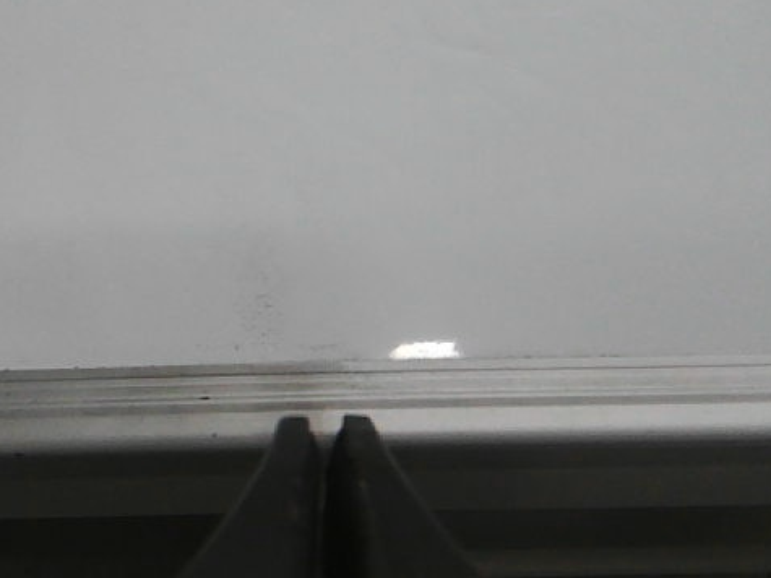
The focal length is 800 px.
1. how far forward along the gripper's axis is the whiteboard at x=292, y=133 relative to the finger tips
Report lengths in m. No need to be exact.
0.09 metres
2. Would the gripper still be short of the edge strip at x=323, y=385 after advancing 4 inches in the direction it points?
no
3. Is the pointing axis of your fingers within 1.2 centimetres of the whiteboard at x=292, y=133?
no
